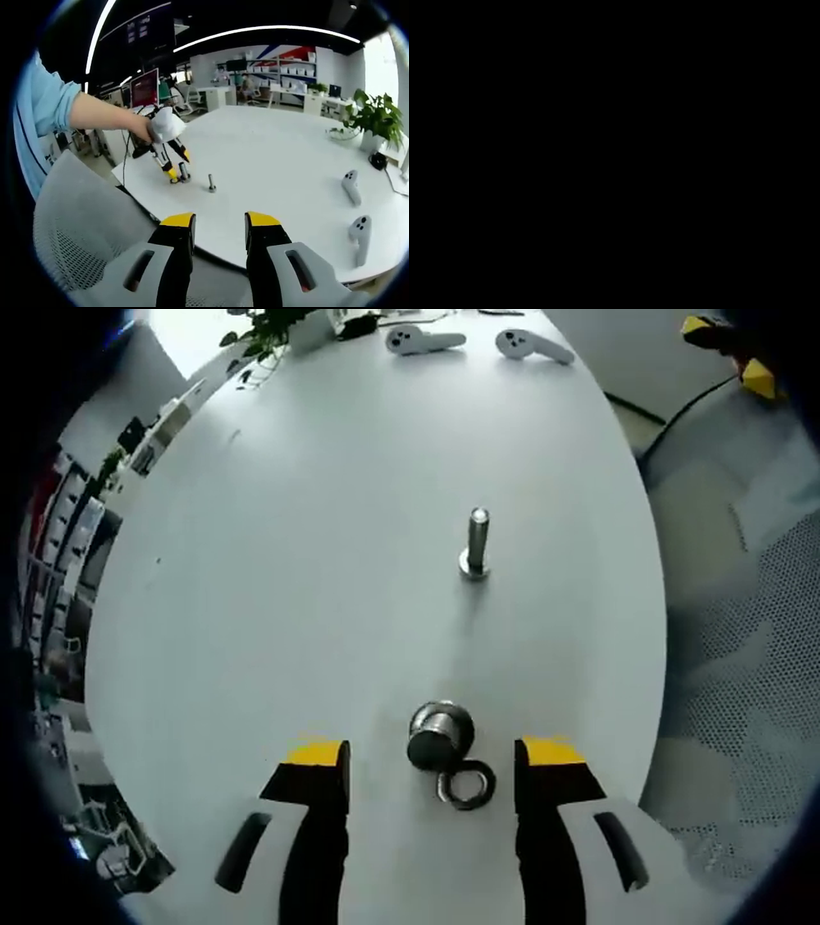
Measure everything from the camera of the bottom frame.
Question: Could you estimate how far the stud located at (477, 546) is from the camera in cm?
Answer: The depth of the stud located at (477, 546) is 13.6 cm.

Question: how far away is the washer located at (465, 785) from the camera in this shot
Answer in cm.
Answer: The estimated depth of the washer located at (465, 785) from the camera is 14.3 cm.

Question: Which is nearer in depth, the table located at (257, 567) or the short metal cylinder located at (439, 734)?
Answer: The table located at (257, 567) and the short metal cylinder located at (439, 734) differ in depth, and the closer of them is the short metal cylinder.

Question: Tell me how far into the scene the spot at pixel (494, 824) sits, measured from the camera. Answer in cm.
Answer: The camera sees the spot at pixel (494, 824) at a depth of 13.5 cm.

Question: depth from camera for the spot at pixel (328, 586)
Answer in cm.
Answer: The spot at pixel (328, 586) appears at a camera distance of 18.4 cm.

